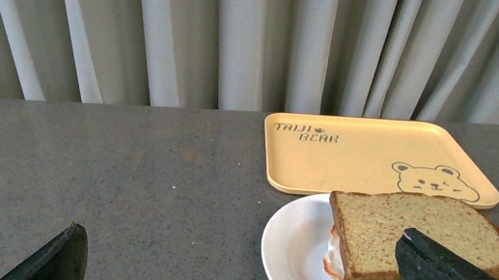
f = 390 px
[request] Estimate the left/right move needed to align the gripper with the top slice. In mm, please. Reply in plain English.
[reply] Close to 154 millimetres to the right.
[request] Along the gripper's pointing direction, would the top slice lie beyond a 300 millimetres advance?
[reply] Nope
